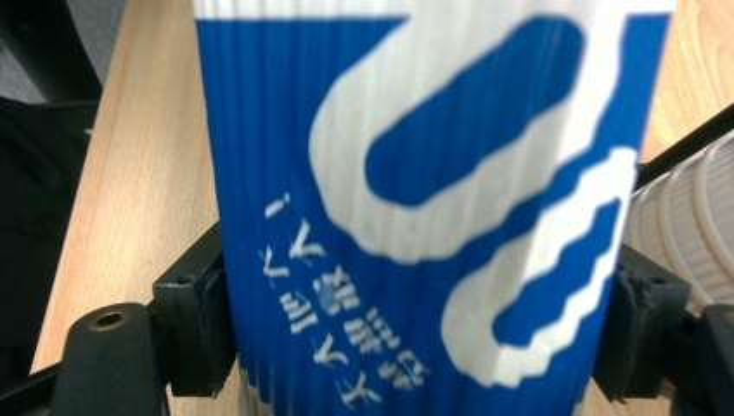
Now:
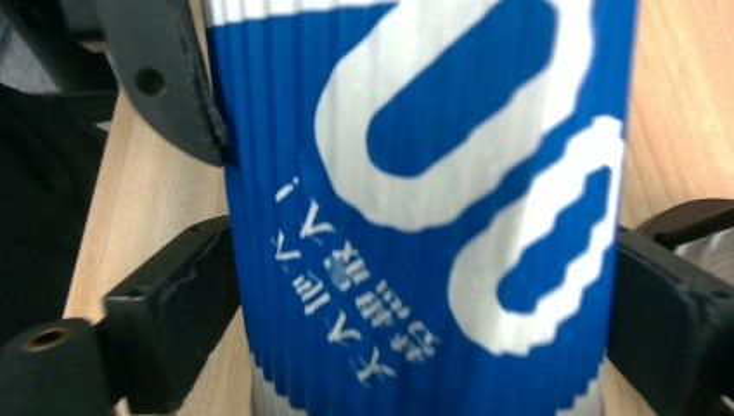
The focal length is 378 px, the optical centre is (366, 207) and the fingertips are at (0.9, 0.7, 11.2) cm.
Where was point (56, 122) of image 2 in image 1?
[47, 127]
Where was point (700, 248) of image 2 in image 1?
[633, 202]
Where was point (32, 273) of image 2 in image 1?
[25, 259]
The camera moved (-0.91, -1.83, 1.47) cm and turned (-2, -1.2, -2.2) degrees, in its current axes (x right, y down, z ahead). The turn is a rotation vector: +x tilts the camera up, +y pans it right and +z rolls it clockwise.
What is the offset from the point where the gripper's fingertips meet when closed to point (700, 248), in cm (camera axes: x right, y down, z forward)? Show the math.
Match in image 1: (633, 202)
Lens distortion: small
Corrected for the turn = (633, 202) rotated by (2, 1.2, 2.2) degrees = (645, 199)
Shift in x = 645 − 700 = -55 px
Pixels from centre = 645 − 366 = 279 px
Depth = (focal length × move right − pixels from centre × move ahead) / shift = (378 × (-0.91) − 279 × 1.47) / (-55) = (-343.98 − 410.13) / (-55) = -754.11 / (-55) = 13.7 cm
Right of the camera ≈ 12.3 cm
Down from the camera ≈ 1.5 cm
From the fingertips = (right, down, depth) − fingertips = (12.3, 1.5, 13.7) − (0.9, 0.7, 11.2) = (11.4, 0.8, 2.5) cm
If I closed now, would that point be between the fingertips? no
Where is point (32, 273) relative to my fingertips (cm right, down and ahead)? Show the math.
Match in image 1: (25, 259)
Lens distortion: small
Corrected for the turn = (25, 259) rotated by (2, 1.2, 2.2) degrees = (39, 232)
Shift in y = 232 − 273 = -41 px
Pixels from centre = 232 − 207 = 25 px
Depth = (focal length × move down − pixels from centre × move ahead) / shift = (378 × (-1.83) − 25 × 1.47) / (-41) = (-691.74 − 36.75) / (-41) = -728.49 / (-41) = 17.8 cm
Right of the camera ≈ -15.9 cm
Down from the camera ≈ 3.1 cm
From the fingertips = (right, down, depth) − fingertips = (-15.9, 3.1, 17.8) − (0.9, 0.7, 11.2) = (-16.8, 2.4, 6.6) cm
If I closed now, would that point be between the fingertips? no
